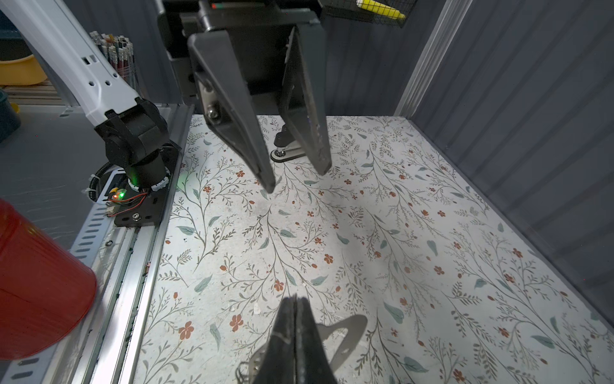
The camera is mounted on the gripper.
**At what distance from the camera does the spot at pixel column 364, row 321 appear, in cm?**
Looks like 31.6 centimeters.

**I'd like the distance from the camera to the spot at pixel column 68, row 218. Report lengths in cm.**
36.4 centimeters or so.

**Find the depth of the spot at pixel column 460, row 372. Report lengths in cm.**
About 28.9 centimeters from the camera.

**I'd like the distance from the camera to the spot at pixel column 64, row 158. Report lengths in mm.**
The camera is 447 millimeters from the spot at pixel column 64, row 158.

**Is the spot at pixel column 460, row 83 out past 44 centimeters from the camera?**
Yes

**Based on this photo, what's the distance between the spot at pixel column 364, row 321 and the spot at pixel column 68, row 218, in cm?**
Around 50.5 centimeters, point to point.

